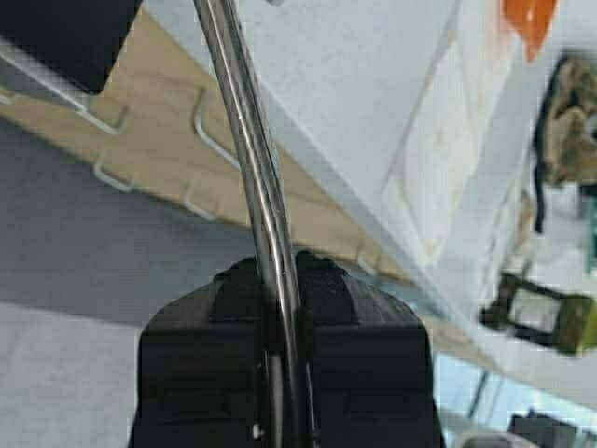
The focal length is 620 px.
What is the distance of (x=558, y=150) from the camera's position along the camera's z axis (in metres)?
1.31

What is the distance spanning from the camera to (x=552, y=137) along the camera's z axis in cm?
129.4

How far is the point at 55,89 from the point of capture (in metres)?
0.22

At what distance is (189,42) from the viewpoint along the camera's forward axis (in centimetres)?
31.4

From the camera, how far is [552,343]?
1179 millimetres

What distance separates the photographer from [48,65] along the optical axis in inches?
8.49

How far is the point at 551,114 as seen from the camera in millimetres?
1284

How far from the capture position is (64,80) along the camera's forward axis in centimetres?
22.4
